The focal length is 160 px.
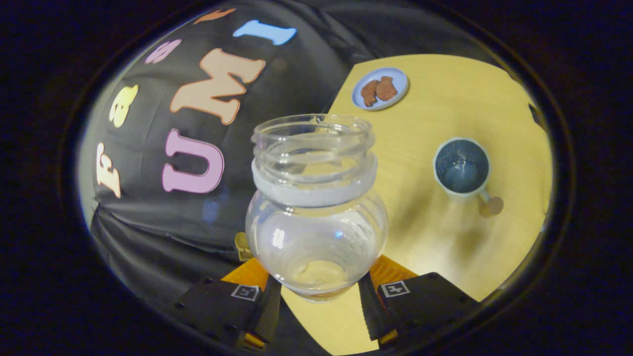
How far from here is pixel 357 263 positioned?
7.5 cm

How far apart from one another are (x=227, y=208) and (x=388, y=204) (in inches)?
27.05

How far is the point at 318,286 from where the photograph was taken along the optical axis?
72mm

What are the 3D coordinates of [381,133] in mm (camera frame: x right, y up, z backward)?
(153, 148, -371)

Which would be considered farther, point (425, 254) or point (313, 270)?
point (425, 254)

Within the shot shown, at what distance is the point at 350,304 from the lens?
28.3 cm

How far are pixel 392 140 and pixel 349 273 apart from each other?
0.35 m

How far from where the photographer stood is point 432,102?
25.5cm

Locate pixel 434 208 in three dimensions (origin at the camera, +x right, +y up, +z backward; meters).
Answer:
(0.199, -0.048, -0.228)

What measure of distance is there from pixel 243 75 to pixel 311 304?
976mm

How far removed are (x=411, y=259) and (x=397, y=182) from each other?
0.18 meters

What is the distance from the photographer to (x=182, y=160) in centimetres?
47.8

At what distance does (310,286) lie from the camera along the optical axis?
0.238ft

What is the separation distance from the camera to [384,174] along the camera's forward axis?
0.34 m

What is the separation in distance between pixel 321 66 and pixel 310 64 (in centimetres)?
5.2

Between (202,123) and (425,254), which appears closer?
(425,254)

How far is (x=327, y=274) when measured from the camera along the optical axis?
2.85 inches

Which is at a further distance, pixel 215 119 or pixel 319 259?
pixel 215 119

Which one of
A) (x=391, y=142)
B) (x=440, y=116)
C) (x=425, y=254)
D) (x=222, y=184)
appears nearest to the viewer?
(x=425, y=254)

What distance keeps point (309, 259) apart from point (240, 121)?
2.107 ft

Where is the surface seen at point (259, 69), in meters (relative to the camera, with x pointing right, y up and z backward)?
(-0.243, 0.529, -0.454)

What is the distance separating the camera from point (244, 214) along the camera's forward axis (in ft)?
2.38

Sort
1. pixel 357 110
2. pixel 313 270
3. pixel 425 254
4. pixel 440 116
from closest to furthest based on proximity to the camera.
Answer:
pixel 313 270, pixel 425 254, pixel 440 116, pixel 357 110
